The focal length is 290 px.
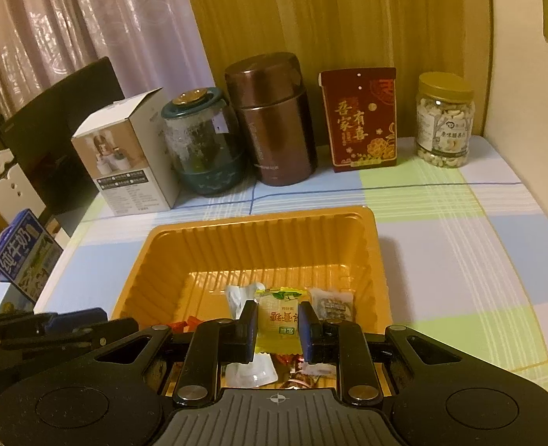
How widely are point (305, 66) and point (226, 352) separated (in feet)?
1.489

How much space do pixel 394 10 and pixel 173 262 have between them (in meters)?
0.501

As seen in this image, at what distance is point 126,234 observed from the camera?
46.1 cm

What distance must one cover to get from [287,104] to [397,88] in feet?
0.696

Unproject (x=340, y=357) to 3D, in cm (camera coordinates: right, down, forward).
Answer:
(1.8, 3.6, 7.0)

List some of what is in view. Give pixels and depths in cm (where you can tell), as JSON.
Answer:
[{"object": "dark printed packet", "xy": [332, 306], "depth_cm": 26.4}, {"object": "tray", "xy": [263, 233], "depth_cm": 32.5}, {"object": "blue milk carton", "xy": [25, 257]}, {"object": "yellow candy packet", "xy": [279, 317], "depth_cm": 13.2}, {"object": "white packet", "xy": [239, 299]}]

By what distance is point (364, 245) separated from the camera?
0.272m

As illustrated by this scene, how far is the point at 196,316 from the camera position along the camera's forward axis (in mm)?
321

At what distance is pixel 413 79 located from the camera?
16.40 inches

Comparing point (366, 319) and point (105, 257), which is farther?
point (105, 257)

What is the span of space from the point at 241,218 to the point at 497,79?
0.515 meters

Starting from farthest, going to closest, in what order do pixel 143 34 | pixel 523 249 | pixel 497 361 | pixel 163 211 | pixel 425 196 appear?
pixel 143 34
pixel 163 211
pixel 425 196
pixel 523 249
pixel 497 361

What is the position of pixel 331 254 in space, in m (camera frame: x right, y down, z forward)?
(0.065, 0.036, 0.325)

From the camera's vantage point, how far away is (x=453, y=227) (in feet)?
1.082

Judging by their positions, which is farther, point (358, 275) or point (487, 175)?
point (487, 175)

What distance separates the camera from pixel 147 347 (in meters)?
0.074

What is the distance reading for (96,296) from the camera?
370 millimetres

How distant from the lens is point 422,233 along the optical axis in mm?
335
